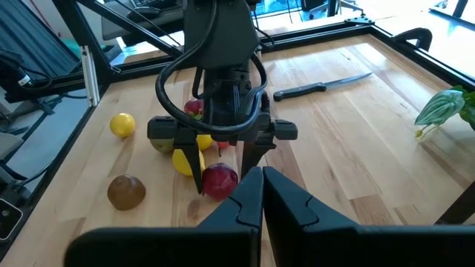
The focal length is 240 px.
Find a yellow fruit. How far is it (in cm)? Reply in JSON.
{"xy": [122, 122], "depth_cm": 43.9}
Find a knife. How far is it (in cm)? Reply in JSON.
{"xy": [320, 86], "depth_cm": 47.4}
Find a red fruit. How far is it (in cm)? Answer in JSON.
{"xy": [220, 175], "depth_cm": 30.7}
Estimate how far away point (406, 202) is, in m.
0.283
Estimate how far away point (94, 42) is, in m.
0.584
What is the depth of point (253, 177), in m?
0.090
